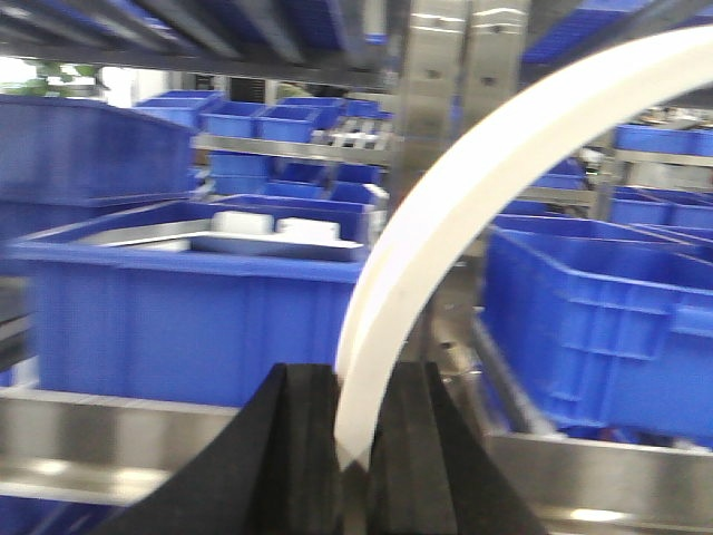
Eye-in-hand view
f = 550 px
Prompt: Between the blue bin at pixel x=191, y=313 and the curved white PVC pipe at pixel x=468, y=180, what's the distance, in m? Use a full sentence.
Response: The actual distance between the blue bin at pixel x=191, y=313 and the curved white PVC pipe at pixel x=468, y=180 is close to 0.491 m.

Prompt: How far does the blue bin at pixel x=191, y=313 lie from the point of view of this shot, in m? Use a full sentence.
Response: From where the picture was taken, the blue bin at pixel x=191, y=313 is about 0.542 m away.

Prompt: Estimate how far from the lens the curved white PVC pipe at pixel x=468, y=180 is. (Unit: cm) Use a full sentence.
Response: The curved white PVC pipe at pixel x=468, y=180 lies at roughly 9.1 cm from the camera.

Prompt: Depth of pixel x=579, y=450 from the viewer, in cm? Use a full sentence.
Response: The distance from the camera to pixel x=579, y=450 is 53.4 cm.

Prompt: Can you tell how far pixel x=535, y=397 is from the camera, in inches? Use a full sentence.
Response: From the lens, pixel x=535, y=397 is about 24.1 in away.

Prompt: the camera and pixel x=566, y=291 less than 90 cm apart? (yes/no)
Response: Yes.

